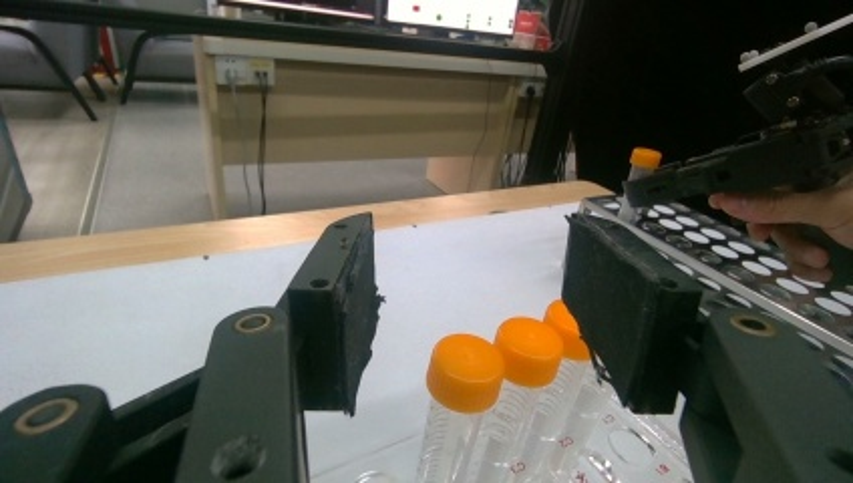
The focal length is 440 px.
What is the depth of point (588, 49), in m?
1.42
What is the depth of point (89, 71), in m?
3.14
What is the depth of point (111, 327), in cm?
27.7
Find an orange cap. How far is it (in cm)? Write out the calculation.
Pixel: (465, 363)
Edges: (456, 409), (475, 337)
Size in the image = √((475 − 456)² + (409 − 337)²) = 74 px
True size ≈ 2.1 cm
Distance = focal length × true size ÷ size in the image = 440 × 2.1 ÷ 74 = 12.5 cm
